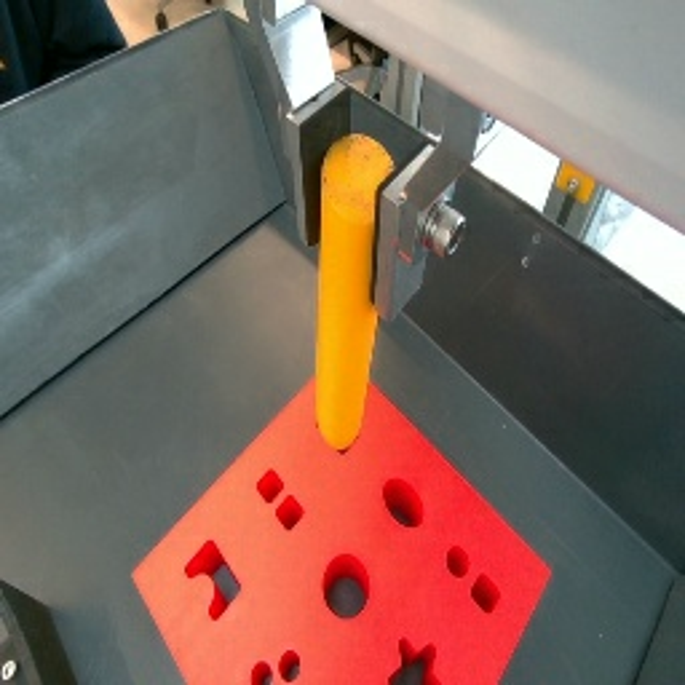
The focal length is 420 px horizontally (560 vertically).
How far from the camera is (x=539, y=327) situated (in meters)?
0.392

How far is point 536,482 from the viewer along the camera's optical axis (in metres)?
0.402

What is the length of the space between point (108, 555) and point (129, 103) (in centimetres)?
38.2

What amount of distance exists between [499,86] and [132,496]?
42.3 cm

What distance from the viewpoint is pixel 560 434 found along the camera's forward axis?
0.405 meters

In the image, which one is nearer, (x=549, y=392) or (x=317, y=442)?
(x=317, y=442)

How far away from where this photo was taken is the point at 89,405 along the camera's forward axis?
0.444 metres

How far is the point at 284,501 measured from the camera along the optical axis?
0.347 metres

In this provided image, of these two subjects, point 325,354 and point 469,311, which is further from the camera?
point 469,311

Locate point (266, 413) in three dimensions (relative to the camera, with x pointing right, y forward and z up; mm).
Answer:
(-72, 441, -56)

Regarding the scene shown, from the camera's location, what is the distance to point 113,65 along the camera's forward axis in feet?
1.602

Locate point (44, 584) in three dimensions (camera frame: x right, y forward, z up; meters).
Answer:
(-0.254, 0.361, -0.159)

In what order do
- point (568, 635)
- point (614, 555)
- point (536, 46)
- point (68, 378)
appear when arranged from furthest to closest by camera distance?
point (68, 378) → point (614, 555) → point (568, 635) → point (536, 46)

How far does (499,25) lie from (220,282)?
49.2 centimetres

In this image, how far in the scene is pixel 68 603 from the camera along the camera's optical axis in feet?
1.164

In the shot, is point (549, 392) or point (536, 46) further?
point (549, 392)

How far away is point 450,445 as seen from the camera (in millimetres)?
422

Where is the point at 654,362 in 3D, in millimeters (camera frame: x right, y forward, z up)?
(256, 332, -12)

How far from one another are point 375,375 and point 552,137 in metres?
0.399

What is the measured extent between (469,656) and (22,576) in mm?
377

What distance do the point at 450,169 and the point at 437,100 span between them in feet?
0.049

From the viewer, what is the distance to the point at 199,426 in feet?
1.422

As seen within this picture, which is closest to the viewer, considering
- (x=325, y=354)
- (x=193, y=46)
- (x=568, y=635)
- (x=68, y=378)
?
(x=325, y=354)
